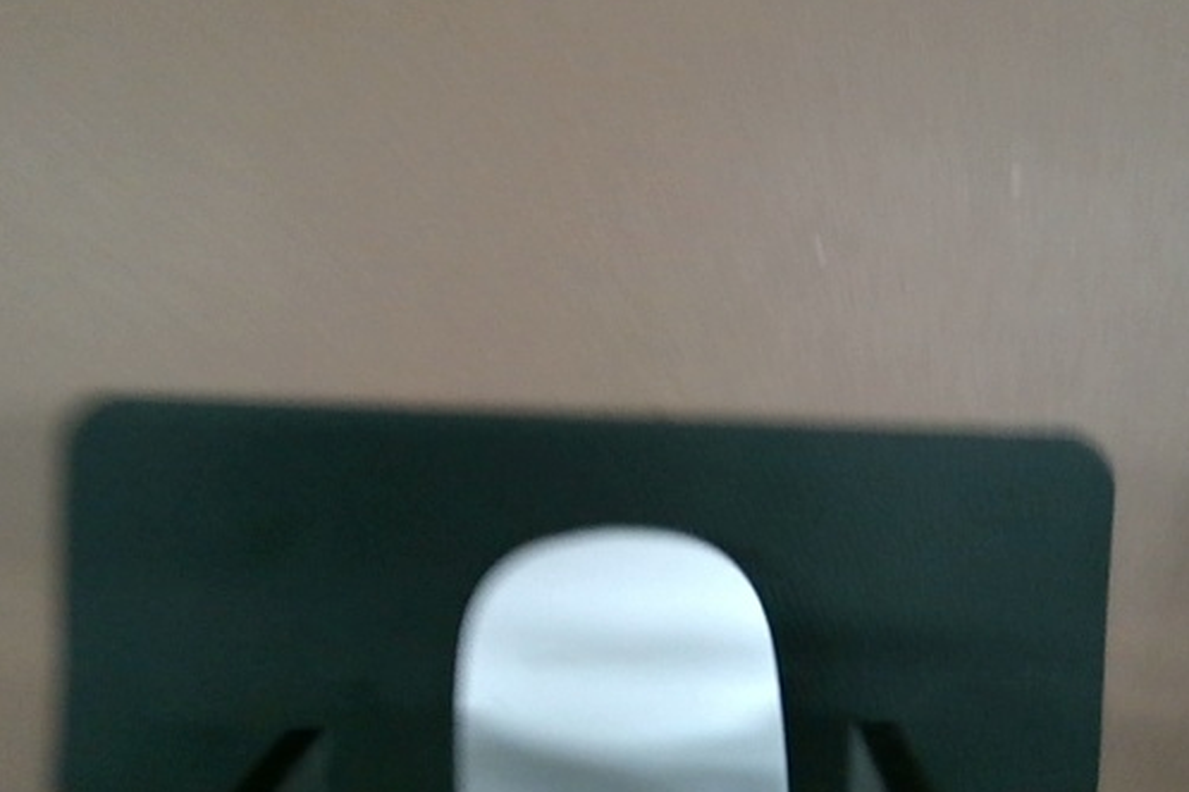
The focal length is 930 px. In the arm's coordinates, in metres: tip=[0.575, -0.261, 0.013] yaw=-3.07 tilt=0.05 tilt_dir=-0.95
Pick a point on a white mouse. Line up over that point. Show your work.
White mouse: at (617, 743)
Going straight down, the gripper lands at: (602, 718)
Gap right in the image ≈ 0.003 m
Gap up in the image ≈ -0.005 m
Image right, in the arm's axes = (cos(yaw), sin(yaw)) = (cos(-3.07), sin(-3.07)) = (-0.997, -0.072)
Image up, in the arm's axes = (-sin(yaw), cos(yaw)) = (0.072, -0.997)
Move = gap right · image right + gap up · image up = 0.003 · (-0.997, -0.072) + (-0.005) · (0.072, -0.997) = (-0.003, 0.005) m
New position = tip + move = (0.575, -0.261) + (-0.003, 0.005) = (0.572, -0.256) m
Length of the move = √((-0.003)² + 0.005²) = 0.006 m
Lined up before the move (within 0.02 m)? 0.006 < 0.02, so yes
